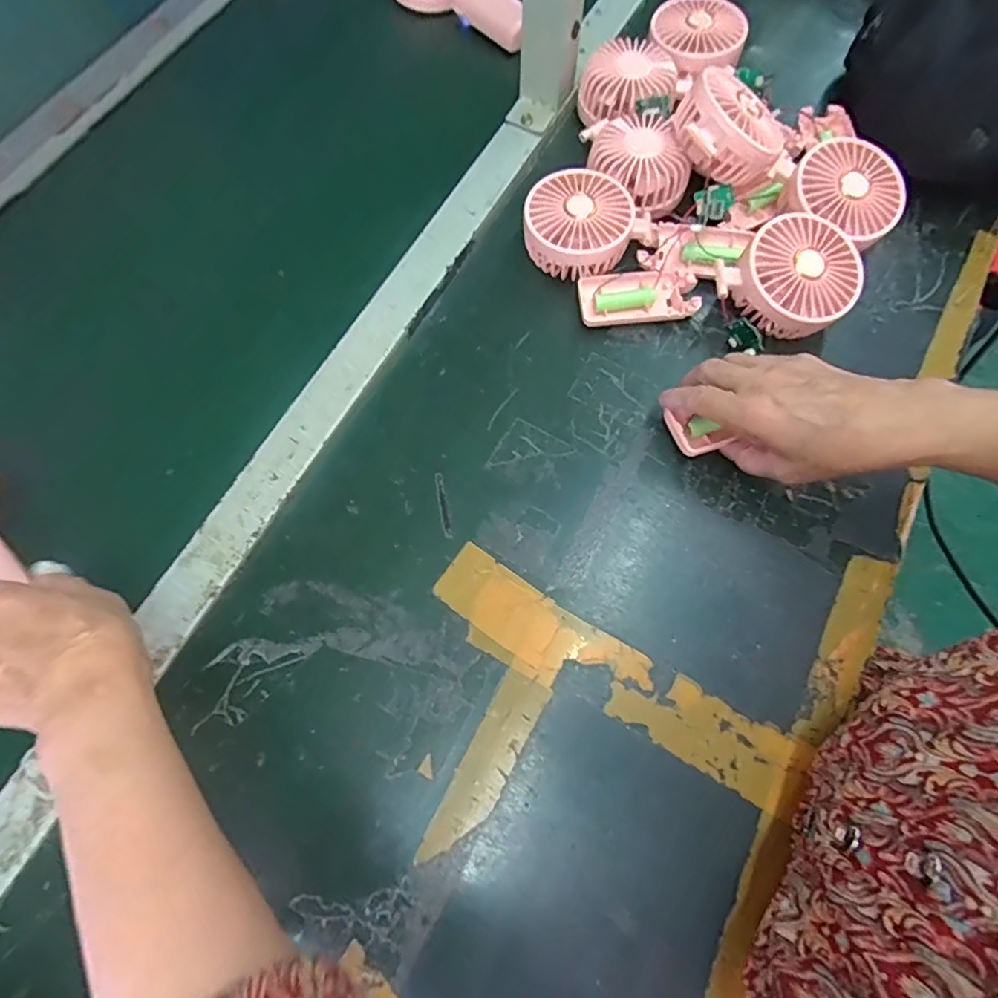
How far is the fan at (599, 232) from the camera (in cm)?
45.6
